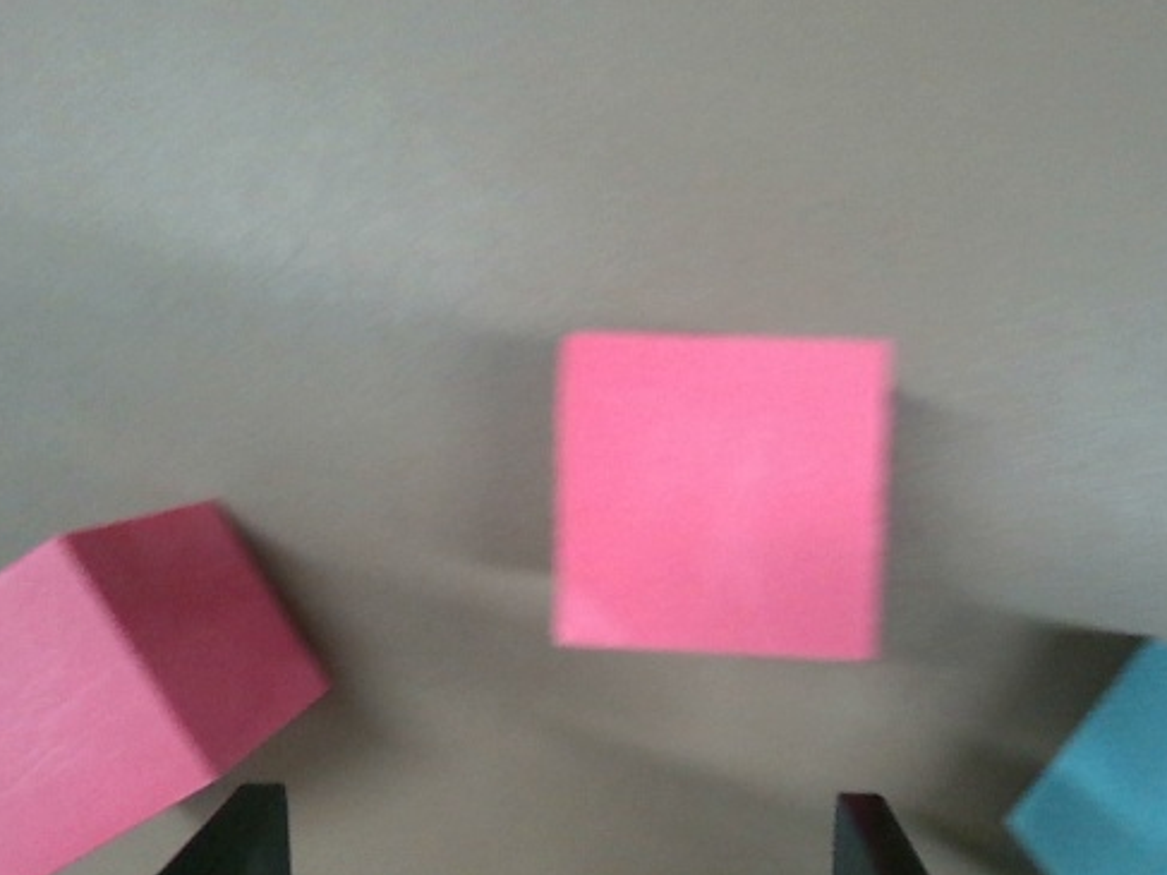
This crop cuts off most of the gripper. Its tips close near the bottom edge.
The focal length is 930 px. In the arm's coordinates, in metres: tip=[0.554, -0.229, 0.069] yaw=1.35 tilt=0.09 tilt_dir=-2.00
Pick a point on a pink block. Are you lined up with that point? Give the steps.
Pink block: pixel (104, 677)
Going straight down, the gripper lands at: (606, 710)
Gap right in the picture ≈ -0.094 m
Gap up in the picture ≈ 0.025 m
Picture right, in the arm's axes = (cos(yaw), sin(yaw)) = (cos(1.35), sin(1.35)) = (0.219, 0.976)
Picture up, in the arm's axes = (-sin(yaw), cos(yaw)) = (-0.976, 0.219)
Move = gap right × picture right + gap up × picture up = -0.094 × (0.219, 0.976) + 0.025 × (-0.976, 0.219) = (-0.045, -0.086) m
Target = tip + move = (0.554, -0.229) + (-0.045, -0.086) = (0.509, -0.315) m
Length of the move = √((-0.045)² + (-0.086)²) = 0.097 m
Lined up (within 0.02 m)? 0.097 ≥ 0.02, so no
